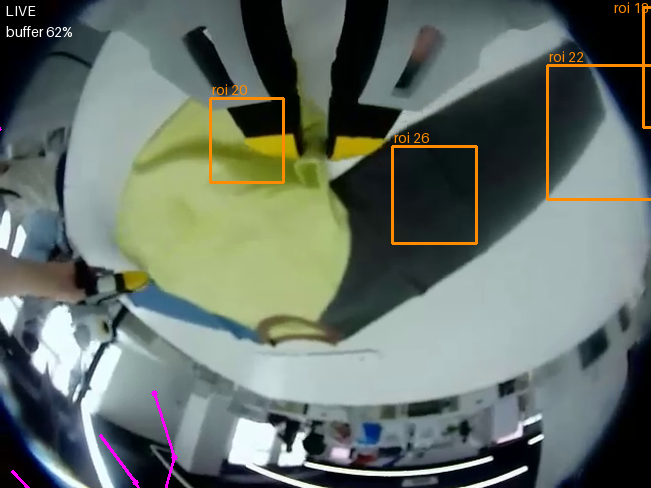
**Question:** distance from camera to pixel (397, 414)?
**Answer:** Approximately 202.0 cm.

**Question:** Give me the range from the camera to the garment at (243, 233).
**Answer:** It's roughly 18.8 cm from the lens.

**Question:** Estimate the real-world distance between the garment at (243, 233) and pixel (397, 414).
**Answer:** approx 298.8 cm

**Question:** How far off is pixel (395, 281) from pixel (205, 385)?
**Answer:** Looks like 388.7 cm.

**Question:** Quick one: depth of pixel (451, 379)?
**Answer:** 41.7 cm from the camera.

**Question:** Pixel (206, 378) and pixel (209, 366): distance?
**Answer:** approx 269.4 cm

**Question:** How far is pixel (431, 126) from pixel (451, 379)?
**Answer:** Roughly 59.7 cm in a straight line.

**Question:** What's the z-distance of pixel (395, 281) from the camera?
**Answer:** It's about 20.0 cm away.

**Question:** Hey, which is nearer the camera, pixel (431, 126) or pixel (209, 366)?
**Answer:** Pixel (431, 126) is closest.

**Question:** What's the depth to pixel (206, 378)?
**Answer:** I'd say 256.3 cm.

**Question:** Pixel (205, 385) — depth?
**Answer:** Estimated at 273.5 cm.

